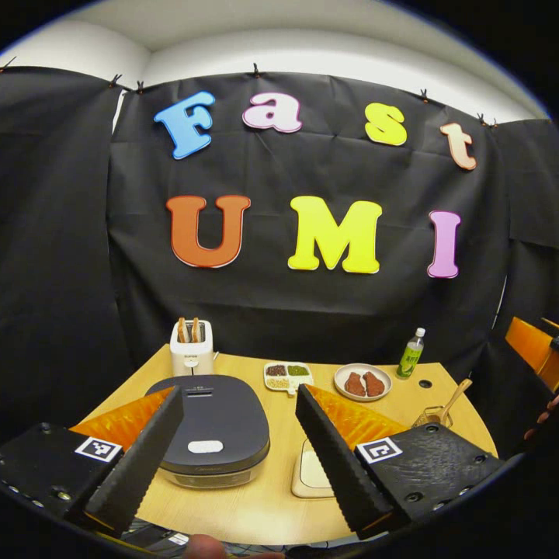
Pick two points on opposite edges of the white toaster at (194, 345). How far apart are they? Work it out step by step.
True size ≈ 11.7 cm
Endpoints: (169, 347), (213, 345)
Size in pixels = sqrt((213 - 169)^2 + (347 - 345)^2) = 44 px
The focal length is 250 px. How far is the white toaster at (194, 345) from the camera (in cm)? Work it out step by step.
Distance from the camera = focal length * true size / size in pixels = 250 * 11.7 / 44 = 66.5 cm
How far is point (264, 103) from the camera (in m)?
0.735
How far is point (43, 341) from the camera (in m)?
0.668
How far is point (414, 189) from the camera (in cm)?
72.8
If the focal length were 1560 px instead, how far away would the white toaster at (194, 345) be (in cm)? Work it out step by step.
Distance from the camera = focal length * true size / size in pixels = 1560 * 11.7 / 44 = 414.8 cm
